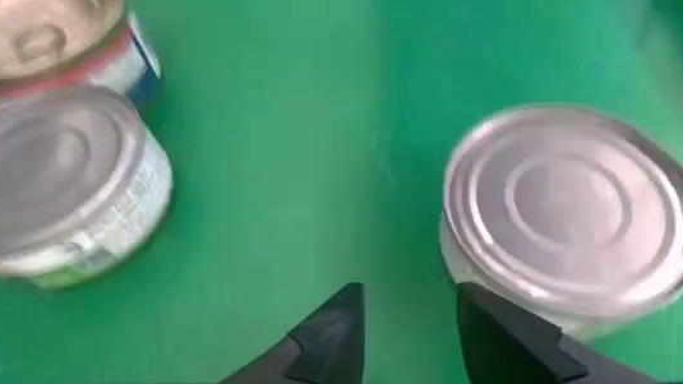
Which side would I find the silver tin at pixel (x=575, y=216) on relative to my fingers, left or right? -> Going by the photo, right.
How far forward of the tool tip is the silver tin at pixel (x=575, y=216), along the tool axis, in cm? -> I'd say 2.8 cm.
